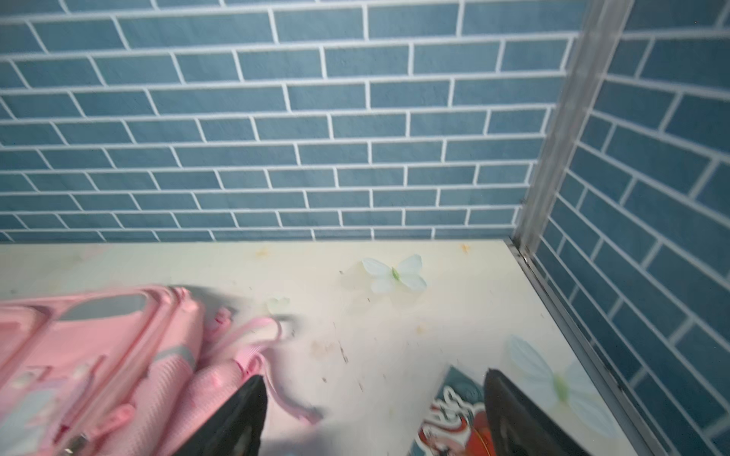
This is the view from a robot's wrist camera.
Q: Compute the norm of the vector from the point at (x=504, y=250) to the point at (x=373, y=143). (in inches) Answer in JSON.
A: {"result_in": 11.7}
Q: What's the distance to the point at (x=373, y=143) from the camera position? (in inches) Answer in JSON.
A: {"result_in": 17.1}
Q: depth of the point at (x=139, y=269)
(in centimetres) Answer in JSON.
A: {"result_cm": 45.8}
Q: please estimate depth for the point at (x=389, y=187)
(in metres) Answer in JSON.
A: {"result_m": 0.477}
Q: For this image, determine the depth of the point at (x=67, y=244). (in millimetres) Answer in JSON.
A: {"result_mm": 528}
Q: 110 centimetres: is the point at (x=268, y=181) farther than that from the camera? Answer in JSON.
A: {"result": false}
